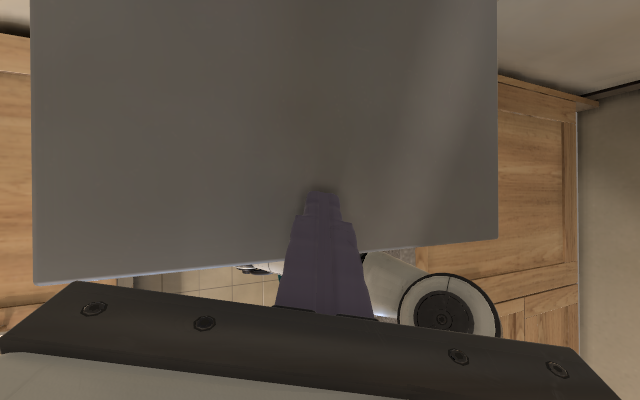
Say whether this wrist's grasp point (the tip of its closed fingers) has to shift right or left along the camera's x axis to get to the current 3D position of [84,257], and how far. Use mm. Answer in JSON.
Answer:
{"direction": "left", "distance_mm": 122}

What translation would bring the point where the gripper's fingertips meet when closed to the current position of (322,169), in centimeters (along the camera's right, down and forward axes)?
(0.1, -2.8, 1.0)

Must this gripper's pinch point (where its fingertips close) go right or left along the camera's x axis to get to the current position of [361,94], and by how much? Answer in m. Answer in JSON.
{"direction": "right", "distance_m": 0.031}

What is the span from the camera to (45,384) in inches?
1.96

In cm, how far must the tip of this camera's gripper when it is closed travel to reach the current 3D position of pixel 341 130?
6.1

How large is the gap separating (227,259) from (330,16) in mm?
185

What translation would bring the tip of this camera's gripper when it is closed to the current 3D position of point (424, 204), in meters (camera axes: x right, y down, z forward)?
(0.089, -0.002, 0.053)

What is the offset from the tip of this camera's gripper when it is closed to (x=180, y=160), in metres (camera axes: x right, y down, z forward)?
(-0.082, -0.029, -0.031)

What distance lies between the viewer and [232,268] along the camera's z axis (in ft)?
3.48

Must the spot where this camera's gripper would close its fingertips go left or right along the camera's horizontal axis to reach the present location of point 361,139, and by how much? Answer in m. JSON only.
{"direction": "right", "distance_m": 0.031}

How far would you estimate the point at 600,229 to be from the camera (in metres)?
1.04

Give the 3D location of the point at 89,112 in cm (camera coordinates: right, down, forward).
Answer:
(-12.0, -4.5, 15.8)

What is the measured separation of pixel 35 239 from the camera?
0.488ft

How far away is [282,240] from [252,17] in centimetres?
14.6

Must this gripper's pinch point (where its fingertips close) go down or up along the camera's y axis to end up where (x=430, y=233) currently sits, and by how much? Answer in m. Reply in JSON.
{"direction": "down", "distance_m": 0.023}

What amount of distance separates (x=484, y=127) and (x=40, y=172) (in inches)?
13.21

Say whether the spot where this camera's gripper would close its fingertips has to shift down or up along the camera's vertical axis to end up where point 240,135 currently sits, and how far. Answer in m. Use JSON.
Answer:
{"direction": "up", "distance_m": 0.046}

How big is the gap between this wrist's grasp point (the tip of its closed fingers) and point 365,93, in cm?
9.8

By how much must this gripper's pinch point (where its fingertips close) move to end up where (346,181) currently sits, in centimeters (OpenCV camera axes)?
(1.9, -2.0, 1.9)

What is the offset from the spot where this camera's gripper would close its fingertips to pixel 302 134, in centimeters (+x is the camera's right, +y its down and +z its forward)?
(-1.3, -5.1, 0.3)
